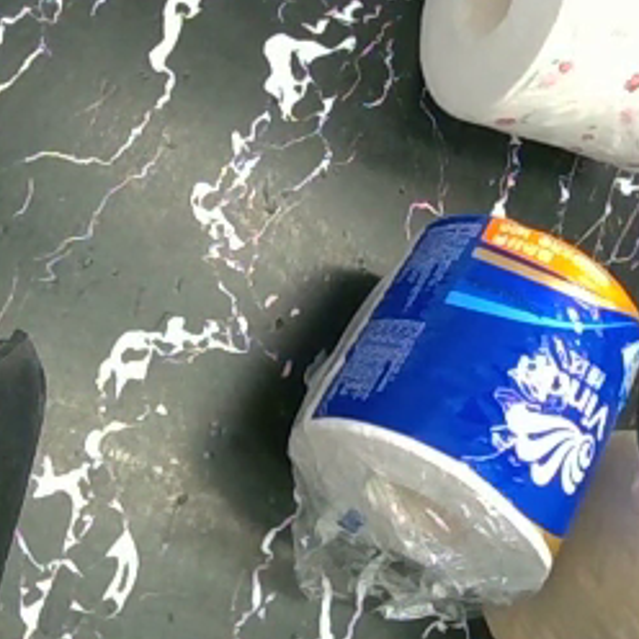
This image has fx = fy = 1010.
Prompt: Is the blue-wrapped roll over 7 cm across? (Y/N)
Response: Y

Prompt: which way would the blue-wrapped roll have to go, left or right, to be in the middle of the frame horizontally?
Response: left

